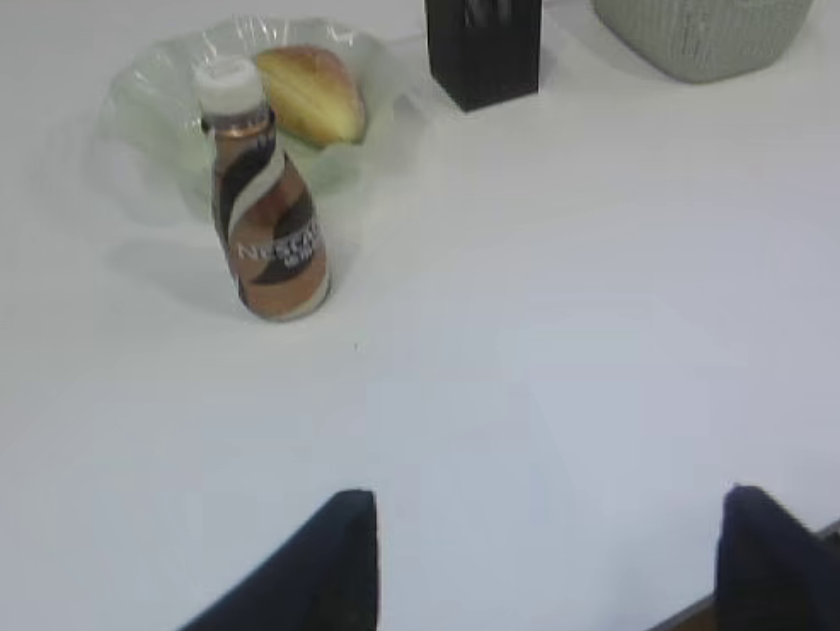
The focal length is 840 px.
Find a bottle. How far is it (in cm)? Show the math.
Pixel: (263, 208)
Endpoints: (214, 60), (296, 316)
Apparent size = √((296 − 214)² + (316 − 60)²) = 269 px
Actual size ≈ 15.8 cm
Depth = focal length × actual size ÷ apparent size = 840 × 15.8 ÷ 269 = 49.3 cm
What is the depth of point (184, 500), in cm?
43.5
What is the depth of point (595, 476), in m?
0.449
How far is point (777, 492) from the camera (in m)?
0.445
